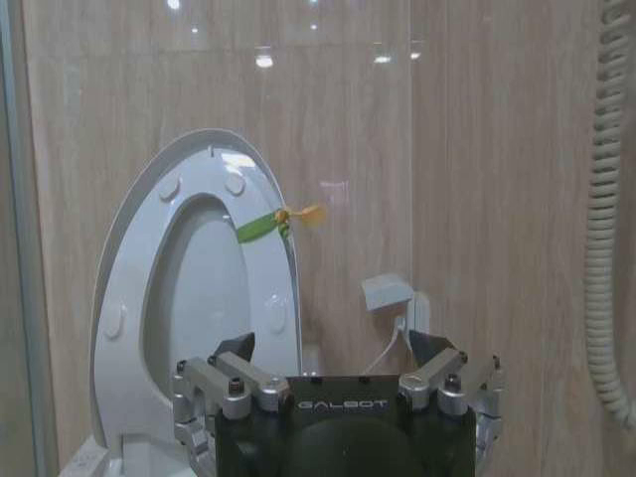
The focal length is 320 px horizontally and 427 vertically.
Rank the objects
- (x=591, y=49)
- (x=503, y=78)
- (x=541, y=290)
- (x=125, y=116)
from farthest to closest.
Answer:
1. (x=125, y=116)
2. (x=503, y=78)
3. (x=541, y=290)
4. (x=591, y=49)

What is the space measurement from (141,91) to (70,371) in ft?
2.088

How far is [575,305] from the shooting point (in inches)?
13.25

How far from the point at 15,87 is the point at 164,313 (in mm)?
700

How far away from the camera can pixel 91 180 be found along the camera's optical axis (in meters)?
0.893

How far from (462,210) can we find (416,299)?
262mm

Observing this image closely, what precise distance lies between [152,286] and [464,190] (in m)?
0.592

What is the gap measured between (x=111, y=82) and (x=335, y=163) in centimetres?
63.7

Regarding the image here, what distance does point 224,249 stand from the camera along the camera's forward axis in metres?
0.630

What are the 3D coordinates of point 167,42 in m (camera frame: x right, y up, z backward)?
(-0.420, 0.412, -0.865)

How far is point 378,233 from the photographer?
920 mm

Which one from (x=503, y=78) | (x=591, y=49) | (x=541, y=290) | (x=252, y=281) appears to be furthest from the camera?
(x=252, y=281)

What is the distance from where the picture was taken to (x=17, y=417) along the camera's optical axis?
872 mm

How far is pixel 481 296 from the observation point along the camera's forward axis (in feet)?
1.744

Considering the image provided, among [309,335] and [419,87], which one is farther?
[309,335]

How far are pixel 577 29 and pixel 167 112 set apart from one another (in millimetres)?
889

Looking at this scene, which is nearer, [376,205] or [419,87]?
[419,87]

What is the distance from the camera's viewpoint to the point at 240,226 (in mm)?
589

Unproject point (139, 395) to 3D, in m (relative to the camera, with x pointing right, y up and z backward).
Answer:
(-0.321, -0.199, -0.561)

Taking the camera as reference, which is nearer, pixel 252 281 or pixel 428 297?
pixel 252 281

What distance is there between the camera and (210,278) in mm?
630

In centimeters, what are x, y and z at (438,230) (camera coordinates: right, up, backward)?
(25.7, 2.4, -70.9)

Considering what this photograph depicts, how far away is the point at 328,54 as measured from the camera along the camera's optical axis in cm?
87.2
